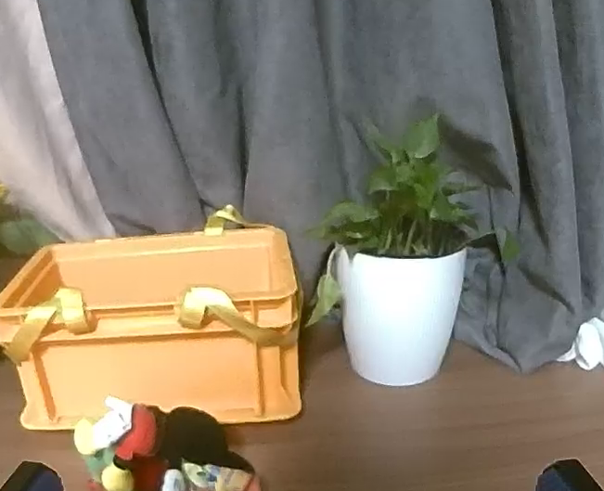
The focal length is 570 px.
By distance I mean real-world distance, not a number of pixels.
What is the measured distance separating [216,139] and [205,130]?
1.8 centimetres

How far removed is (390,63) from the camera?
604 millimetres

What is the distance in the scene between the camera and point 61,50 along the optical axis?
64.5 cm

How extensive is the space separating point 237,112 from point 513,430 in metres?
0.470

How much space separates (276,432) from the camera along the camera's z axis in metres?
0.528

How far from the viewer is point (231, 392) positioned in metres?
0.527

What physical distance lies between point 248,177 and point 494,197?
284 millimetres

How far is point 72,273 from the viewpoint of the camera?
2.081 ft

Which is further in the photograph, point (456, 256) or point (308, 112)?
point (308, 112)

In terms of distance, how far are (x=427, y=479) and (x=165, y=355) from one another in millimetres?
259

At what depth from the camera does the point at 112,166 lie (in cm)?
70.9

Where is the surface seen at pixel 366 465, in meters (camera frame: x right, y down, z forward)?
(0.058, 0.195, 0.480)

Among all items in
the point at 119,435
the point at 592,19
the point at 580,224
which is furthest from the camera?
the point at 580,224

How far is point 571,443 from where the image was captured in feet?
1.600

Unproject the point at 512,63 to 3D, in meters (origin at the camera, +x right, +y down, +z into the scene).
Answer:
(0.216, -0.191, 0.543)

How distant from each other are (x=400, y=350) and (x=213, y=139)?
318 mm

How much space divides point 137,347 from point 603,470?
1.467ft

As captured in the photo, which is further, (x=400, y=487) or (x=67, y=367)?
(x=67, y=367)

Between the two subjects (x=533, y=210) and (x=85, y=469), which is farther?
(x=533, y=210)

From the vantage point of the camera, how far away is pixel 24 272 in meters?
0.555

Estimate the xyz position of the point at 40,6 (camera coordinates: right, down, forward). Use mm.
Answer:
(-324, -307, 619)

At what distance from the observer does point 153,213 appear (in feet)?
2.224

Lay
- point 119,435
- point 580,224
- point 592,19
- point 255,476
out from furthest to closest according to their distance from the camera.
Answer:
1. point 580,224
2. point 592,19
3. point 255,476
4. point 119,435
